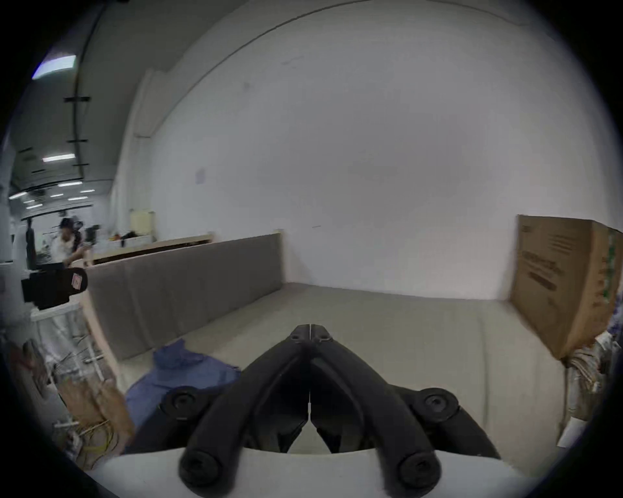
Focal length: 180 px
Input: What depth does the camera see the spot at pixel (366, 113) at? [meters] Digits only.
Output: 0.872
Input: What is the depth value of the spot at pixel (192, 196)? [meters] Digits only.
Output: 1.810
Input: The spot at pixel (266, 151) is how far from the camera? [meters] Digits only.
Output: 1.238
Input: Camera-to-spot at pixel (181, 178) range? [meters] Digits only.
Output: 1.917
Input: Any idea how far the spot at pixel (192, 196) is from the spot at pixel (181, 178)? [meters] Digits only.
Output: 0.464
Input: What's the z-distance of the spot at pixel (233, 333) from the camera? [meters] Digits only.
Output: 0.662
